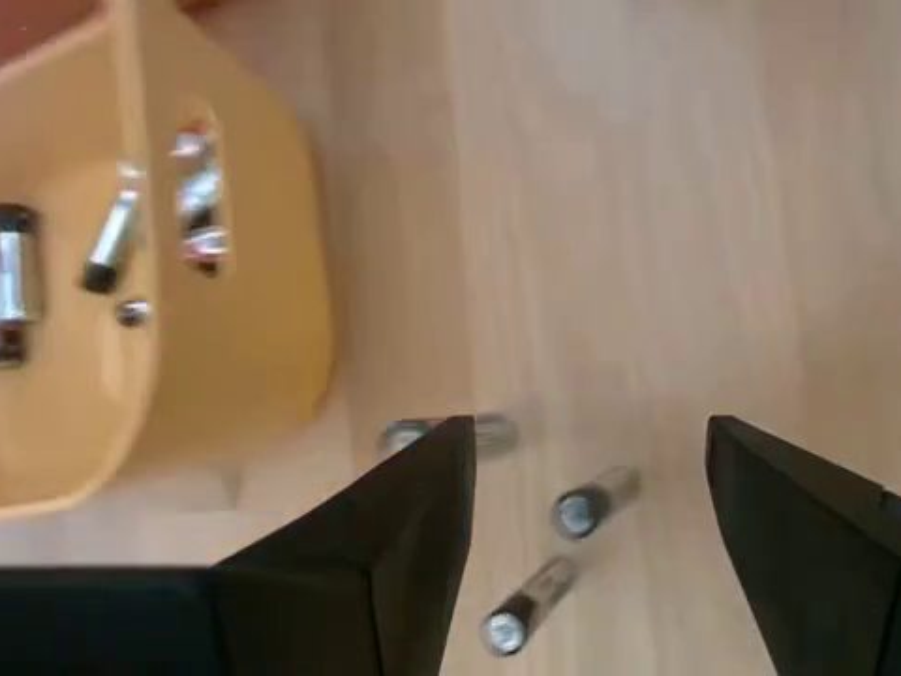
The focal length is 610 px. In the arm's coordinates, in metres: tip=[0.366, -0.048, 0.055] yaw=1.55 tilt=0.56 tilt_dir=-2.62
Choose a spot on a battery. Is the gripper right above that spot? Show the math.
Battery: pixel (519, 616)
Where the gripper would land: (648, 438)
Offset right in the image ≈ -0.024 m
Offset up in the image ≈ -0.039 m
Image right, in the arm's axes = (cos(yaw), sin(yaw)) = (cos(1.55), sin(1.55)) = (0.021, 1.000)
Image up, in the arm's axes = (-sin(yaw), cos(yaw)) = (-1.000, 0.021)
Move = offset right · image right + offset up · image up = -0.024 · (0.021, 1.000) + (-0.039) · (-1.000, 0.021) = (0.038, -0.025) m
New position = tip + move = (0.366, -0.048) + (0.038, -0.025) = (0.404, -0.073) m
Length of the move = √(0.038² + (-0.025)²) = 0.045 m
Lined up (within 0.02 m)? 0.045 ≥ 0.02, so no
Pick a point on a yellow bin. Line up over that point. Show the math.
Yellow bin: pixel (222, 357)
Where the gripper would land: (648, 438)
Offset right in the image ≈ -0.098 m
Offset up in the image ≈ 0.022 m
Image right, in the arm's axes = (cos(yaw), sin(yaw)) = (cos(1.55), sin(1.55)) = (0.021, 1.000)
Image up, in the arm's axes = (-sin(yaw), cos(yaw)) = (-1.000, 0.021)
Move = offset right · image right + offset up · image up = -0.098 · (0.021, 1.000) + 0.022 · (-1.000, 0.021) = (-0.024, -0.098) m
New position = tip + move = (0.366, -0.048) + (-0.024, -0.098) = (0.342, -0.146) m
Length of the move = √((-0.024)² + (-0.098)²) = 0.101 m
Lined up to begin with (within 0.02 m)? 0.101 ≥ 0.02, so no
